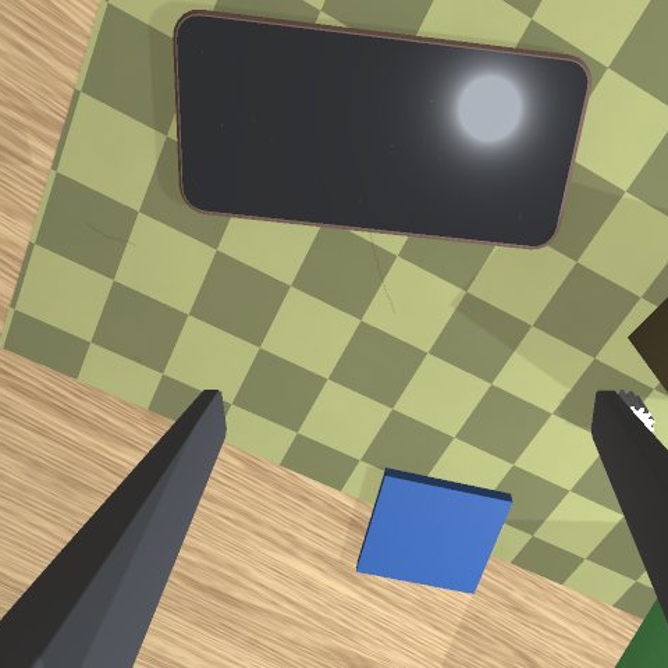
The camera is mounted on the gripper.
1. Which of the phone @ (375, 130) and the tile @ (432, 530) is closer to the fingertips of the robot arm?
The phone
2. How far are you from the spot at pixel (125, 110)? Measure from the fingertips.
7.0 inches
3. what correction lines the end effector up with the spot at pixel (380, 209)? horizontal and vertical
Left 0.4 inches and up 1.0 inches
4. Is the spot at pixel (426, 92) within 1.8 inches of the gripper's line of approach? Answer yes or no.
No
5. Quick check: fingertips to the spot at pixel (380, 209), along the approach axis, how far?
4.6 inches
